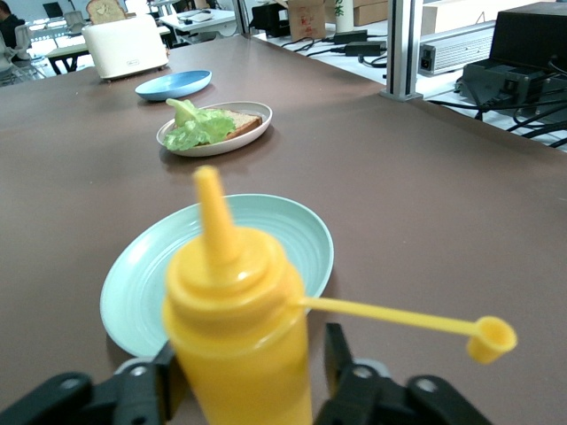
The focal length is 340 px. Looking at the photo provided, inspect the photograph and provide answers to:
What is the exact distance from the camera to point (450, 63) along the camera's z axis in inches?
28.13

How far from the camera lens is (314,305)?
0.356 feet

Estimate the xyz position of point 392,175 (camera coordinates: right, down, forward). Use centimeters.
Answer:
(12.7, -4.6, 41.1)

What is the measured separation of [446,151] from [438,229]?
16.2 centimetres

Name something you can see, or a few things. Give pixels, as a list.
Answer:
- brown slice (104, 11)

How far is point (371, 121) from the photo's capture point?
0.550 metres

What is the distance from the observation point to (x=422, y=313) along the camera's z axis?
0.251 meters

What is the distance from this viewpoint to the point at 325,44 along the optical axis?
1.195 metres

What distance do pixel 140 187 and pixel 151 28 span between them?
2.891 ft

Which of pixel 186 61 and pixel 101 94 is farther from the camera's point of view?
pixel 186 61

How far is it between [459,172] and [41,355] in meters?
0.445

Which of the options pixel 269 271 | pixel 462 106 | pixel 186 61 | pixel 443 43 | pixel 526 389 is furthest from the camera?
pixel 186 61

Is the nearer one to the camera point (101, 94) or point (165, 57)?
point (101, 94)

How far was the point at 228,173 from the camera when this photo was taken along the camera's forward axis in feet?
1.570

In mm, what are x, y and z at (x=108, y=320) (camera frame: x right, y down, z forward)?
(-134, 81, 258)

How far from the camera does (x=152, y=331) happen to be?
260mm

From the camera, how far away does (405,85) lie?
596mm

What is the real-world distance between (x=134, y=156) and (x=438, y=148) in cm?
47.8
